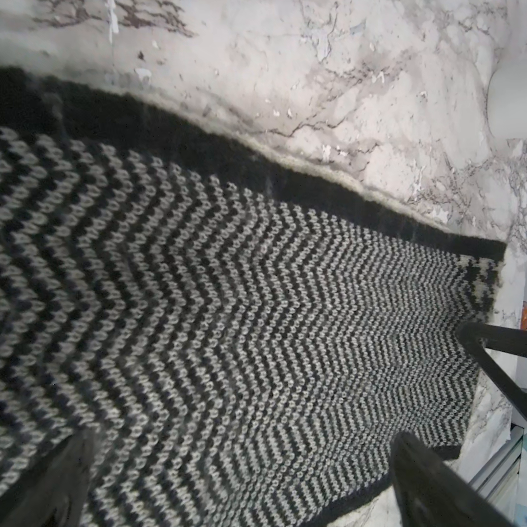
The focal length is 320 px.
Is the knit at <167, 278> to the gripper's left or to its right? left
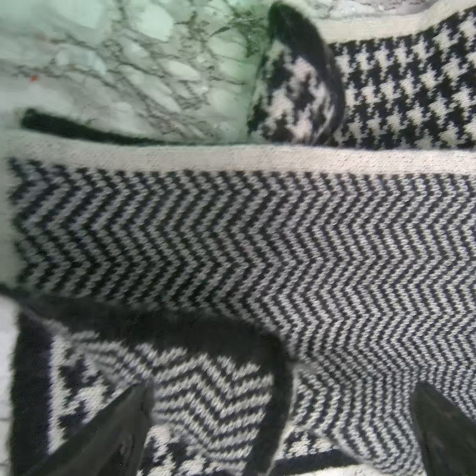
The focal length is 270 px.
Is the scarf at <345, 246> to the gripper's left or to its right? right
